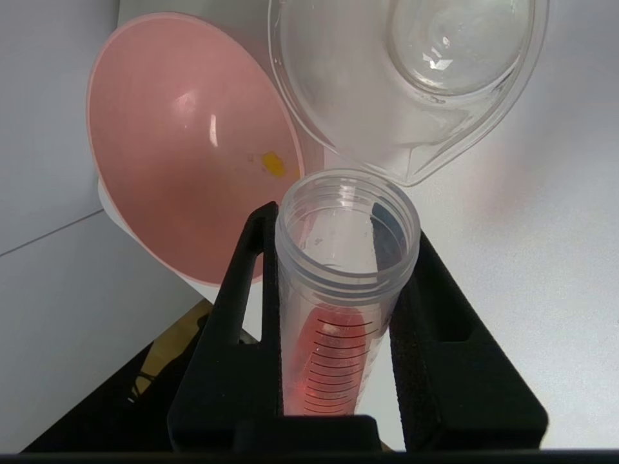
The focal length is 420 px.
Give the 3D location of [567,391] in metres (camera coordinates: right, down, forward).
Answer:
(0.159, 0.098, 0.261)

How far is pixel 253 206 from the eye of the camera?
290 millimetres

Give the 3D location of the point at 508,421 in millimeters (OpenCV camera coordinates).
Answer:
(31, 29, 65)

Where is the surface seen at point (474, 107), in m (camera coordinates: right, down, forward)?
(0.086, -0.065, 0.218)

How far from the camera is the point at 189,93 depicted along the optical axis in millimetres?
265

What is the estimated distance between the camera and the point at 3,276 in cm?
35.8

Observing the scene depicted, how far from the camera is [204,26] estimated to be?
179mm

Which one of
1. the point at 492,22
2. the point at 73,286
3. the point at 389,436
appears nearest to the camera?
the point at 492,22

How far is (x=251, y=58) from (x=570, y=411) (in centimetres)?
28.0

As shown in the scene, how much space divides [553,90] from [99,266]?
47.4cm

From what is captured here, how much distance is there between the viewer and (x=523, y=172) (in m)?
0.221

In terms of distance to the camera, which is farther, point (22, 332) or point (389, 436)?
point (22, 332)

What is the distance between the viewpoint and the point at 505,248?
24.2 cm

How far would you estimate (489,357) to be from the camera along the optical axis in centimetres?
7.5

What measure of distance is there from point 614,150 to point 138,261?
20.67 inches

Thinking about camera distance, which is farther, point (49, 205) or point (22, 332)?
point (22, 332)

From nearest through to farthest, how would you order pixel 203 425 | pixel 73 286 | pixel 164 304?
1. pixel 203 425
2. pixel 73 286
3. pixel 164 304

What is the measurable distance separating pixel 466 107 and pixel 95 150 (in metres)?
0.216

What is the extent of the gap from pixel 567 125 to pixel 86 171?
36.6cm

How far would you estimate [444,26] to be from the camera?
206 millimetres

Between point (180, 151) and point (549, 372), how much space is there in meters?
0.279

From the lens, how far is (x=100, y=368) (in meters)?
0.652

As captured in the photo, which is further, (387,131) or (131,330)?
(131,330)
